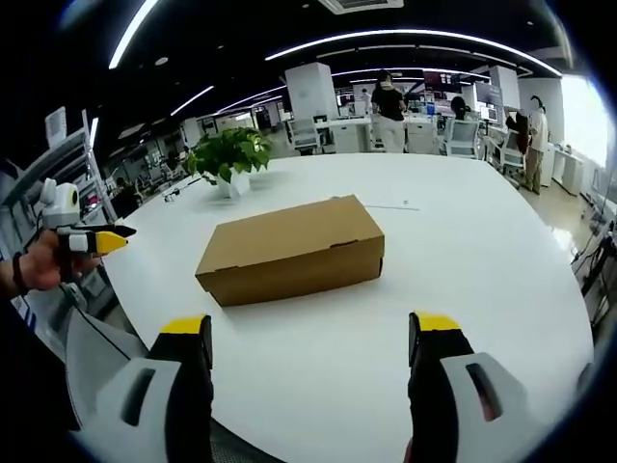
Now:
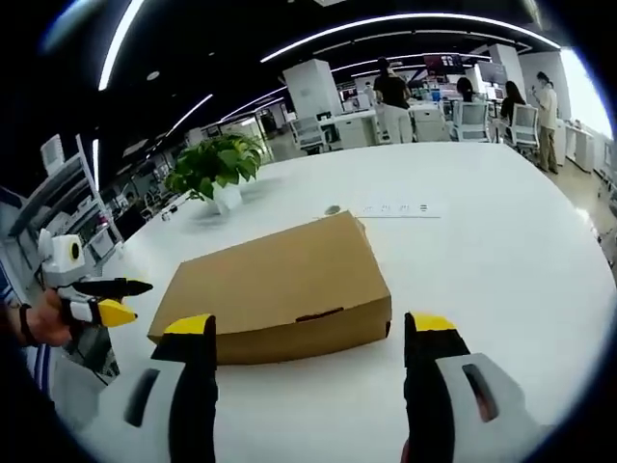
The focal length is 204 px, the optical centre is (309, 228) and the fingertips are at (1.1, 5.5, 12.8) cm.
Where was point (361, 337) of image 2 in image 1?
[360, 273]
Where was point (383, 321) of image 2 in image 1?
[377, 257]
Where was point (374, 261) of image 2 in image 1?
[373, 221]
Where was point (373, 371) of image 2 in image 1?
[372, 299]
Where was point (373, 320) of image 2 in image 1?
[370, 256]
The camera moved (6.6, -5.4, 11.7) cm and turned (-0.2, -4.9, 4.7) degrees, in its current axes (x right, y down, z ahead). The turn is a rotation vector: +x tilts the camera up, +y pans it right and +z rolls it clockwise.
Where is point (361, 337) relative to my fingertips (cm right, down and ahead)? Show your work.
Same point in image 1: (360, 273)
Lens distortion: too large to triangulate
Estimated depth ≈ 18.6 cm
Right of the camera ≈ 5.4 cm
Down from the camera ≈ 11.4 cm
From the fingertips = (right, down, depth) − fingertips = (5.4, 11.4, 18.6) − (1.1, 5.5, 12.8) = (4.3, 5.9, 5.8) cm
Is that point where the fingertips would close? no
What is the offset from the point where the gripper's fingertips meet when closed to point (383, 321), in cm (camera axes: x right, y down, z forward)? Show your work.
Same point in image 1: (377, 257)
Lens distortion: too large to triangulate
Estimated depth ≈ 17.2 cm
Right of the camera ≈ 7.1 cm
Down from the camera ≈ 9.0 cm
From the fingertips = (right, down, depth) − fingertips = (7.1, 9.0, 17.2) − (1.1, 5.5, 12.8) = (6.0, 3.5, 4.4) cm
Is that point where the fingertips would close? no
